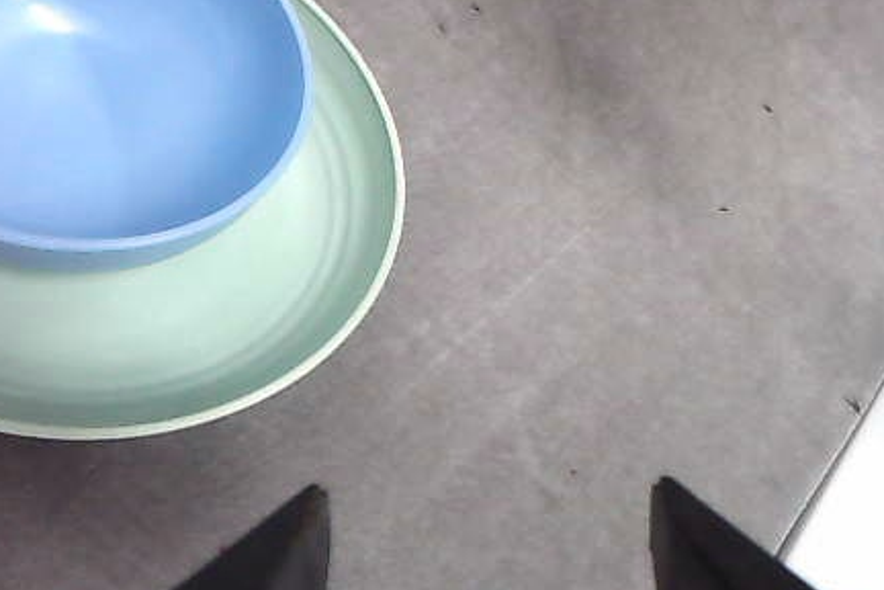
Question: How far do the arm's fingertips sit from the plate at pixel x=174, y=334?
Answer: 19.1cm.

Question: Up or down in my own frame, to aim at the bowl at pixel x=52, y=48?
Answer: Up.

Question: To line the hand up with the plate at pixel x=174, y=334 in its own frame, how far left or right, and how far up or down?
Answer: 9.9cm left; 4.3cm down.

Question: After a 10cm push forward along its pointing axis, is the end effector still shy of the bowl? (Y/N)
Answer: Y.

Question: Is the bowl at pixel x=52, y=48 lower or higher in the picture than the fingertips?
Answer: Higher.

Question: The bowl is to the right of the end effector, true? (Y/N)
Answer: N.

